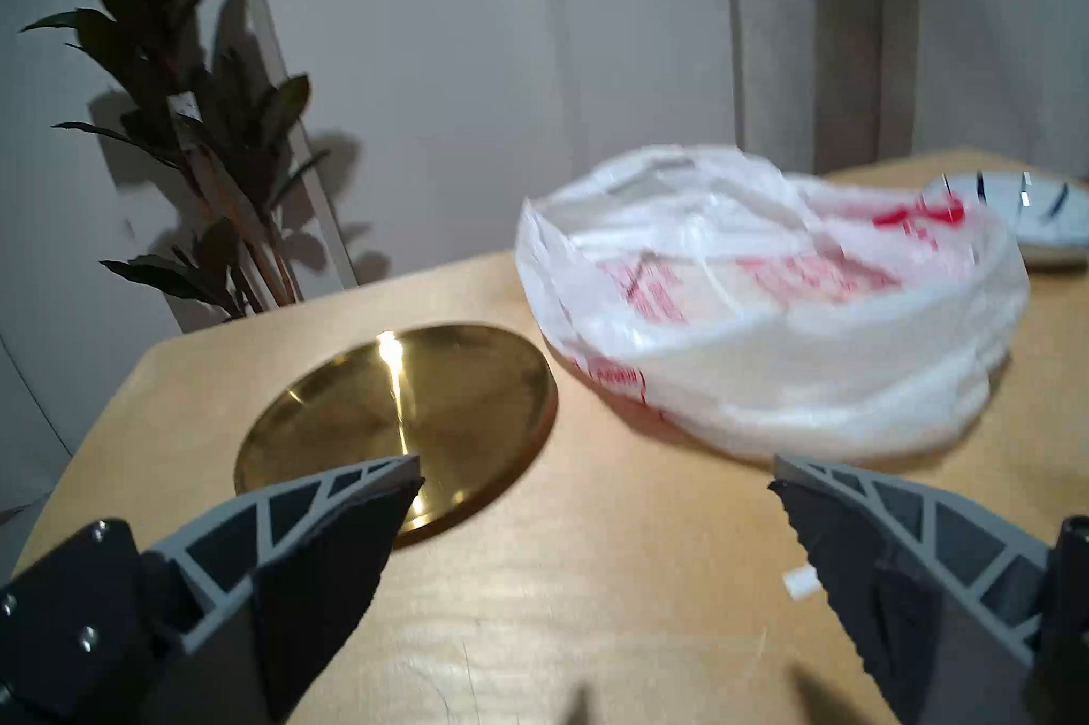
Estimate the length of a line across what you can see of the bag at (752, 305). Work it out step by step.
Real size: about 36.1 cm
Edges: (516, 255), (1002, 358)
Size in pixels = sqrt((1002 - 516)^2 + (358 - 255)^2) = 497 px
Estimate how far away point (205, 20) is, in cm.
106.7
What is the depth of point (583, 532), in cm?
27.5
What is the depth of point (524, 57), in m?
1.544
